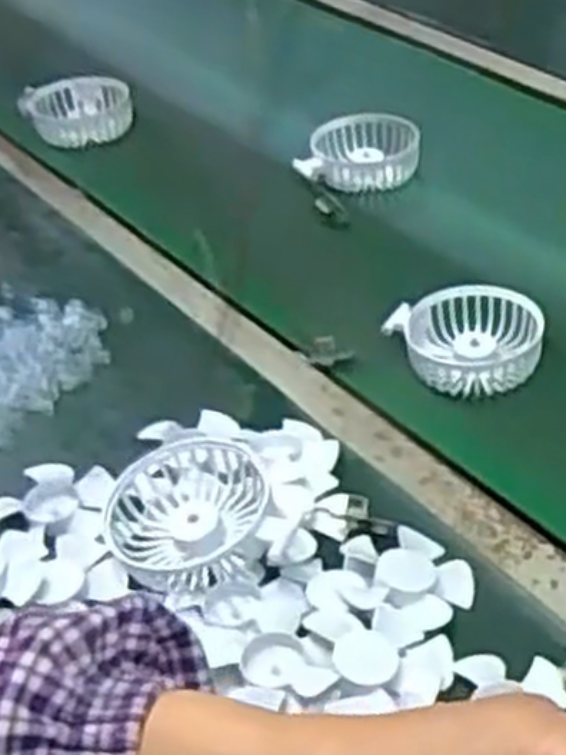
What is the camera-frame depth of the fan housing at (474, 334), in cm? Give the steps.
Edges: (381, 330), (546, 330)
True size parallel to the image plane ≈ 10.8 cm
Apparent size = 546 - 381 = 165 px
Focal length ≈ 1120 px
Distance from the camera = focal length * true size / apparent size = 1120 * 10.8 / 165 = 73.3 cm
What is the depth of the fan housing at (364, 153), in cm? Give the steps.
Edges: (294, 159), (419, 159)
True size parallel to the image plane ≈ 10.6 cm
Apparent size = 419 - 294 = 125 px
Distance from the camera = focal length * true size / apparent size = 1120 * 10.6 / 125 = 95.0 cm
